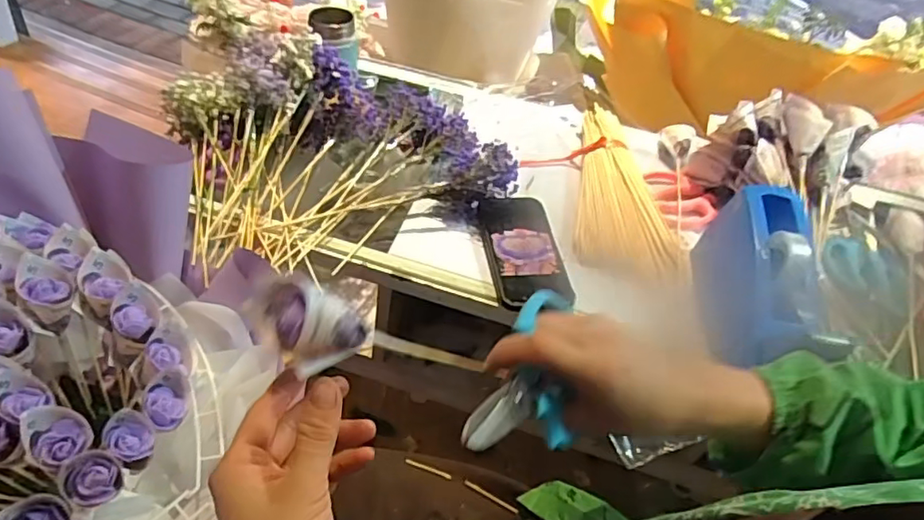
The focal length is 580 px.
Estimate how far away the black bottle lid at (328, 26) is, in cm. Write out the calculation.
Edge pixels: (308, 24), (355, 24)
Physical size ≈ 6.0 cm
Size in the image = 355 − 308 = 47 px
Depth = focal length × physical size / size in the image = 580 × 6.0 / 47 = 74.0 cm
